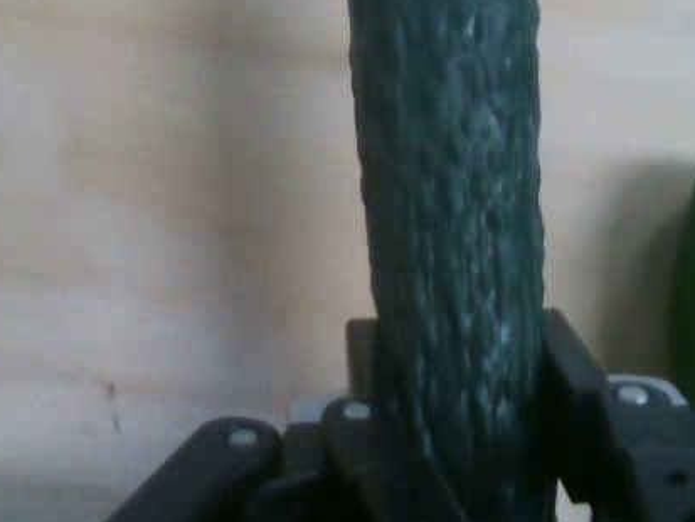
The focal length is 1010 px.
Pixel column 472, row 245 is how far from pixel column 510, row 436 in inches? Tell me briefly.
About 1.2 inches, straight-line.

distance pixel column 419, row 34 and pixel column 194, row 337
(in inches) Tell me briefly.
5.2 inches

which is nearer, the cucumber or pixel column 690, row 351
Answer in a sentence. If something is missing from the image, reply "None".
The cucumber is closer to the camera.

